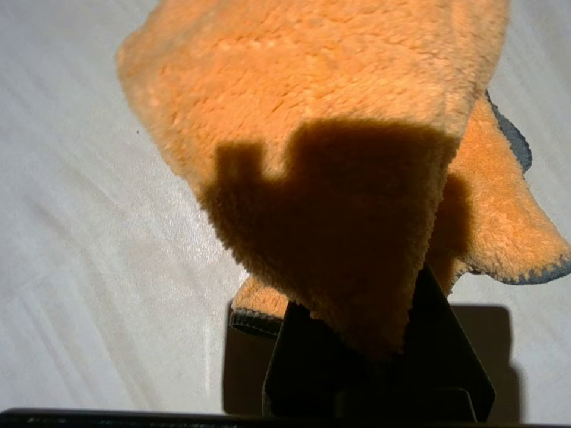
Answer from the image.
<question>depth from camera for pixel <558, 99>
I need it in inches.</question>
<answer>About 6.4 in.</answer>
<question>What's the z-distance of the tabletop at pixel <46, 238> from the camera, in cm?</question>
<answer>About 18.0 cm.</answer>
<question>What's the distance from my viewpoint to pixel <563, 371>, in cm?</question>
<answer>About 15.8 cm.</answer>
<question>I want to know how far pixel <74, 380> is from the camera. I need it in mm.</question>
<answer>About 176 mm.</answer>
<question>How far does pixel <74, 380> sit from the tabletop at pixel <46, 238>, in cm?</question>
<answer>About 6.3 cm.</answer>
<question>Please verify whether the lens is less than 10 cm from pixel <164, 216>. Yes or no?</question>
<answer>No.</answer>
